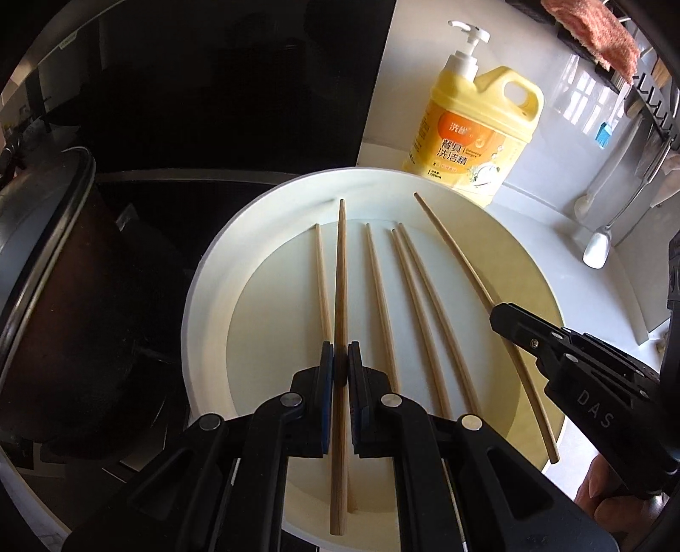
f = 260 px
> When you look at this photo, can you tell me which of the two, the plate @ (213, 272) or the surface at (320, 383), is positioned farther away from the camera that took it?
The plate @ (213, 272).
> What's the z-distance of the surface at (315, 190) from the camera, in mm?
208 millimetres.
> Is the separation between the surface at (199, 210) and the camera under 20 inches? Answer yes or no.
Yes.
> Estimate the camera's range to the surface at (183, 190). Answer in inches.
11.2 inches.
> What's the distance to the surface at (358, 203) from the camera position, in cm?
23.9 centimetres.
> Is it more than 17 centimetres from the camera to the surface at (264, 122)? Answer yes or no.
Yes.
